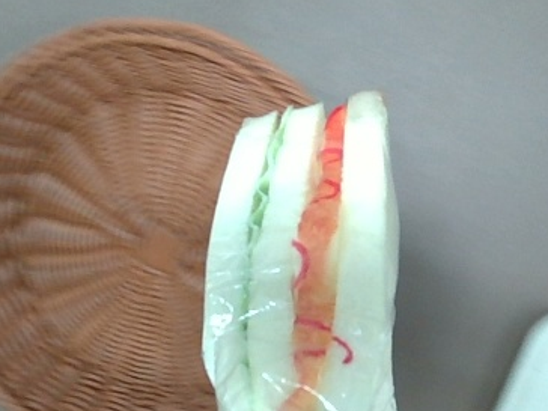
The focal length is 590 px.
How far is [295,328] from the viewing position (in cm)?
14.3

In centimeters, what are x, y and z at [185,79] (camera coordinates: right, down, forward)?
(-5.7, -8.2, 39.9)

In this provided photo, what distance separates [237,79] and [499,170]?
0.18 m

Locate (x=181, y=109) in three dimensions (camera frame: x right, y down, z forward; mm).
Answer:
(-62, -65, 411)

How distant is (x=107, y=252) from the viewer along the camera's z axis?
0.43 metres

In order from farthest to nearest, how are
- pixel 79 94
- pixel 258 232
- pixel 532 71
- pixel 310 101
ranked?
1. pixel 79 94
2. pixel 532 71
3. pixel 310 101
4. pixel 258 232

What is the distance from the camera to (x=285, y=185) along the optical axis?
169mm

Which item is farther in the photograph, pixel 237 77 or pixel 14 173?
pixel 14 173

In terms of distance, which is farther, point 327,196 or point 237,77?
point 237,77

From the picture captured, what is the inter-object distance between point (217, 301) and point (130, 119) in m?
0.29

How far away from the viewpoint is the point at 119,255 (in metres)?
0.43

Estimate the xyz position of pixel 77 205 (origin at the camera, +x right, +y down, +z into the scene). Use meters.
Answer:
(-0.138, 0.001, 0.432)

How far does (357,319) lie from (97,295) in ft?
1.08

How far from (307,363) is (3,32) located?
0.40 metres

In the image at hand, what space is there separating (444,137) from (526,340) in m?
0.15

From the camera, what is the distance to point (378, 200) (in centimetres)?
16.1

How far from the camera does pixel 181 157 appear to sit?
0.41m

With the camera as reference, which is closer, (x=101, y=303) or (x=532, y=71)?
(x=532, y=71)

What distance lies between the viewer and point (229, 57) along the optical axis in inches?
14.18

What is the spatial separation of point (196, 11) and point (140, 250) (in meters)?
0.17

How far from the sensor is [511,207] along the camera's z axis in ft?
1.28

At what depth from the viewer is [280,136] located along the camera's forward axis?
0.611ft

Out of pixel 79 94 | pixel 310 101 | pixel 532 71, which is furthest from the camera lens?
pixel 79 94
